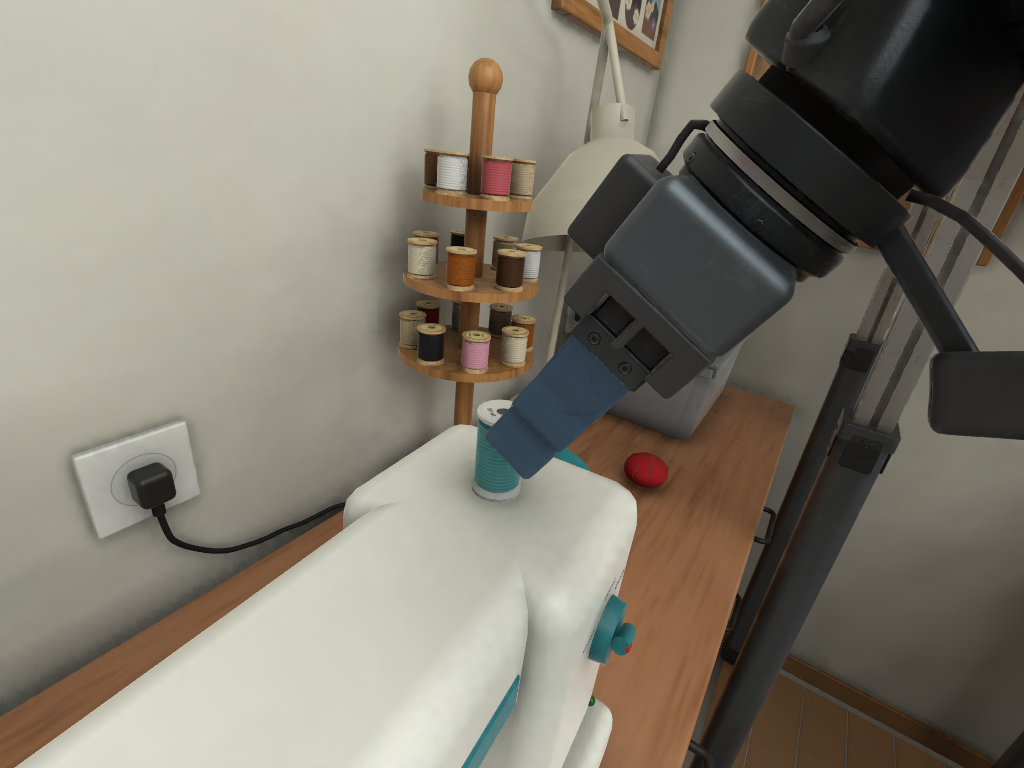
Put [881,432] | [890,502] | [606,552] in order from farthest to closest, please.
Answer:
[890,502] > [881,432] > [606,552]

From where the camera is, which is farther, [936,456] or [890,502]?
[890,502]

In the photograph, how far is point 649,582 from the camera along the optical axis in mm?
582

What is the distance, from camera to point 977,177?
439 millimetres

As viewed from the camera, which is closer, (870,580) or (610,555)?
(610,555)

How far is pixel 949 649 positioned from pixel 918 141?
147.6 cm

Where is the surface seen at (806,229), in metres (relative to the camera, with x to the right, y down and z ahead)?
(0.085, -0.045, 0.141)

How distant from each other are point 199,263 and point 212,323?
55mm

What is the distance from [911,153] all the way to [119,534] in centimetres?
58.7

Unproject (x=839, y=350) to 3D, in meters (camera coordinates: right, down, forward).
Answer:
(0.705, -0.072, 1.052)

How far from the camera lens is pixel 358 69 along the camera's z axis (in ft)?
1.61

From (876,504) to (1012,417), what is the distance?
121.8cm

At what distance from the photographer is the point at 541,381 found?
19.3 cm

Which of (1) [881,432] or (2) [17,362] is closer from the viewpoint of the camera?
(2) [17,362]

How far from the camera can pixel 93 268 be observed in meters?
0.36

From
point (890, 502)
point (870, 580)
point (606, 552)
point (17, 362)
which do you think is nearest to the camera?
point (606, 552)

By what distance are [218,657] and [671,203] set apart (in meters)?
0.22

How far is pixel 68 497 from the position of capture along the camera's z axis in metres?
0.40

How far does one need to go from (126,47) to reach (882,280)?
3.342 feet

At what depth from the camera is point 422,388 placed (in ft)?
2.41

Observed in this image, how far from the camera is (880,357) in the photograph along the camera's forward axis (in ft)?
1.71

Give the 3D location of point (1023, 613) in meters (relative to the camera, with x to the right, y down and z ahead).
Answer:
(1.057, 0.474, 1.009)

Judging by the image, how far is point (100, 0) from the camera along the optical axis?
32.3 cm
